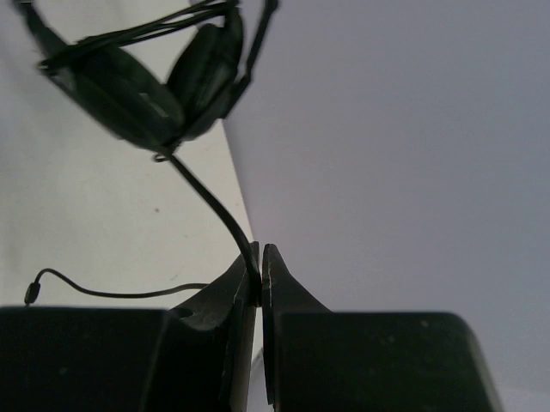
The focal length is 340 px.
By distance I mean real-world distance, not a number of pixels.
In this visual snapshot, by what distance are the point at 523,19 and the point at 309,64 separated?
291 millimetres

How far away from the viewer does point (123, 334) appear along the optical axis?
3.2 cm

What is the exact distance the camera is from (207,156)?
1.994 ft

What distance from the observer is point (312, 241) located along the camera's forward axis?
684 mm

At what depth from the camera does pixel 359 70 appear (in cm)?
52.8

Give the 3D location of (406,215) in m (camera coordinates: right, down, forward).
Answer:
(0.226, 0.007, 0.579)

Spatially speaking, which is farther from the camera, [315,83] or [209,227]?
[209,227]

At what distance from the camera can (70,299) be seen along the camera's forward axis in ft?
1.291

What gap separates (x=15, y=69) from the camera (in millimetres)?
356

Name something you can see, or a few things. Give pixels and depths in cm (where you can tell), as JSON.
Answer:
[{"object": "ear cups", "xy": [146, 94], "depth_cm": 23.0}, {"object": "cable", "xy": [213, 202]}]

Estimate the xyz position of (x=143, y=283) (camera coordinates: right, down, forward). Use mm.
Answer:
(-189, 105, 482)

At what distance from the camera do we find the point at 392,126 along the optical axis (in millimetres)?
537

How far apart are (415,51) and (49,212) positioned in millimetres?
527

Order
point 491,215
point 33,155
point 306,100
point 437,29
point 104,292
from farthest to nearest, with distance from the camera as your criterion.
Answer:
point 306,100 > point 491,215 > point 437,29 > point 104,292 > point 33,155

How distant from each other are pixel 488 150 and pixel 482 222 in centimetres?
11.5

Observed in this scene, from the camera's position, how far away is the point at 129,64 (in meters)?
0.222

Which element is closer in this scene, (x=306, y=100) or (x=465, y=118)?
(x=465, y=118)

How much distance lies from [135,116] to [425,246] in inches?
20.38
